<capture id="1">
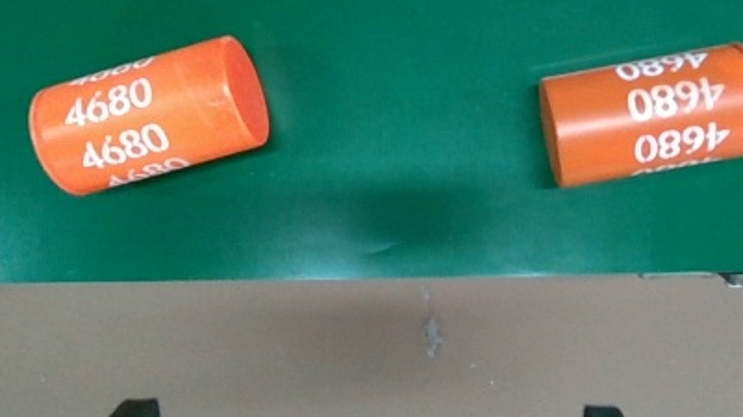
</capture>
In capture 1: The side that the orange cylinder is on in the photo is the left.
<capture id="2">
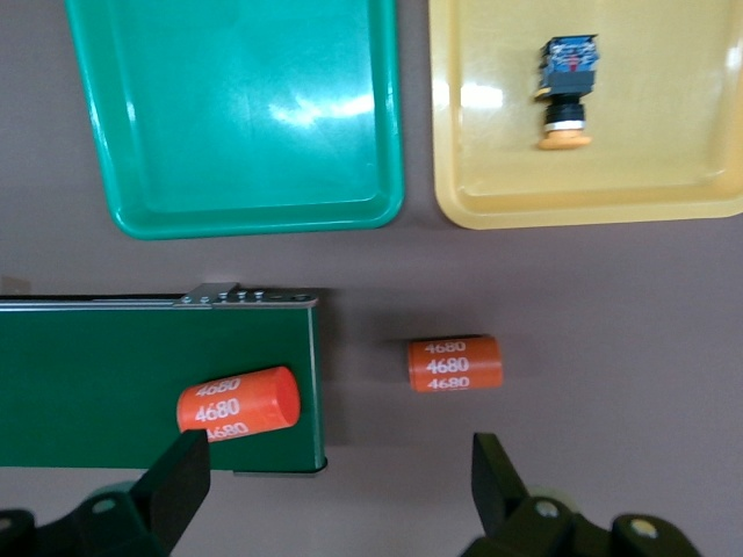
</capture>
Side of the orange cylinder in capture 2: left.
